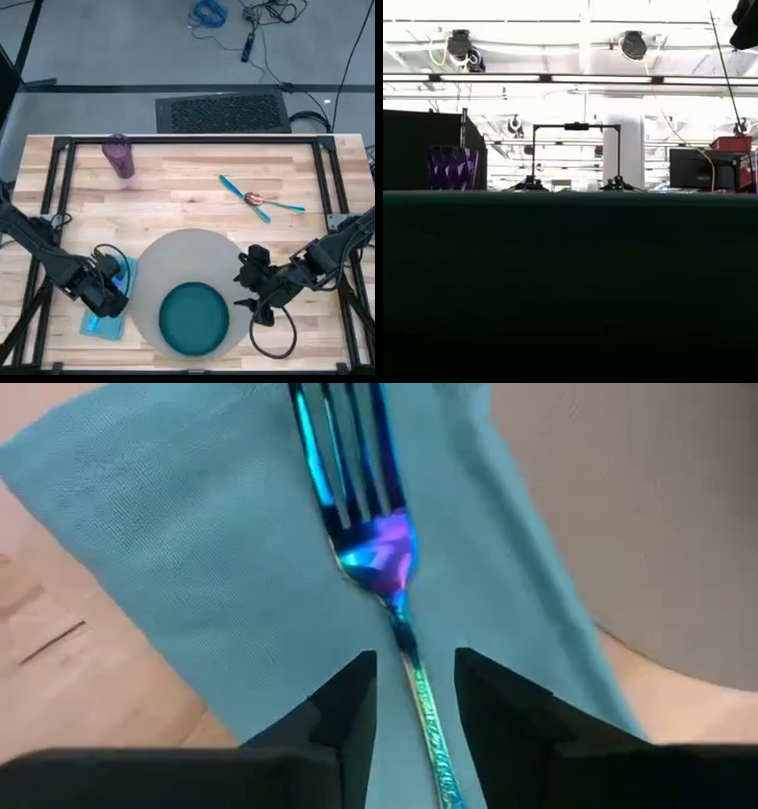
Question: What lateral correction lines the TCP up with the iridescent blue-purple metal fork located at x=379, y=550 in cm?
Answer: left by 1.1cm

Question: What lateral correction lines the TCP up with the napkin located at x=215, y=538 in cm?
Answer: left by 6.0cm

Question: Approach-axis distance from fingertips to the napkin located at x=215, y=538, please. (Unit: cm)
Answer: 1.7cm

